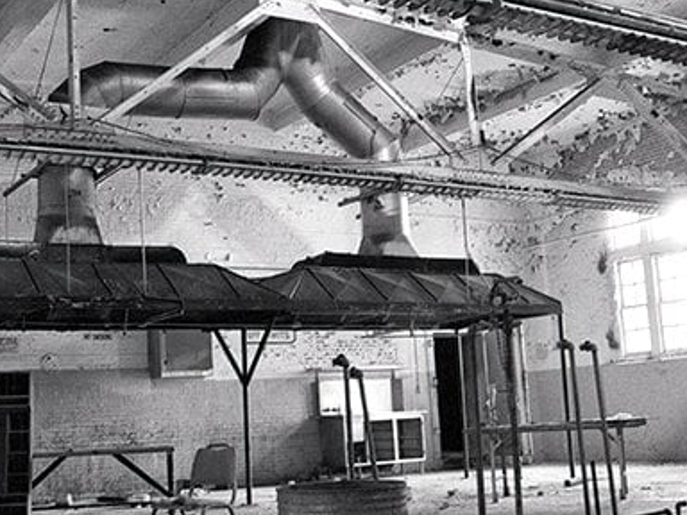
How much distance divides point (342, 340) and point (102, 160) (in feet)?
22.7

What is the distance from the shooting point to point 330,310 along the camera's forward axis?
1002cm

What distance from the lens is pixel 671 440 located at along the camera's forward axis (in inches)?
564

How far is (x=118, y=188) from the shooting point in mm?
13038

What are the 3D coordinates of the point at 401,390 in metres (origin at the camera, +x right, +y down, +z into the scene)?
(0.92, 2.15, 15.33)

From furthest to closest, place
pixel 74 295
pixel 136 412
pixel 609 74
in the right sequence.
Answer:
1. pixel 136 412
2. pixel 609 74
3. pixel 74 295

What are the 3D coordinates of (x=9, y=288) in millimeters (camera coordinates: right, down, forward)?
(-2938, 275, 8163)

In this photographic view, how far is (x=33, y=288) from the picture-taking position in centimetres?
825

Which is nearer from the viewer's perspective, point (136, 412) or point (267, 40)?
point (267, 40)

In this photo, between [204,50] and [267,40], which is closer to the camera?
[204,50]

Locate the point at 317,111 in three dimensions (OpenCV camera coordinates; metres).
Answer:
(-0.32, -1.67, 11.05)

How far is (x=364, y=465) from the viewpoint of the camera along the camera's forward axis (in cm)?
1362

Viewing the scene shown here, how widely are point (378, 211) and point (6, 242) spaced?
4.88m

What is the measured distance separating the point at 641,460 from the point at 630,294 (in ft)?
8.54

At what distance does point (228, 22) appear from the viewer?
1007cm

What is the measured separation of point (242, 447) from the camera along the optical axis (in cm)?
1388

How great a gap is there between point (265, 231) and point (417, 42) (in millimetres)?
4354

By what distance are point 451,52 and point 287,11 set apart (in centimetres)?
288

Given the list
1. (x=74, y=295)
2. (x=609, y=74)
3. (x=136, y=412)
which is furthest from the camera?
(x=136, y=412)

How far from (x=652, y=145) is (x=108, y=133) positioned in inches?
362

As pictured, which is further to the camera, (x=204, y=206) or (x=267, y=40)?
(x=204, y=206)

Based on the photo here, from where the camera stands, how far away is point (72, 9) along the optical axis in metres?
7.70

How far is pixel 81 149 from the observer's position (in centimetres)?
814
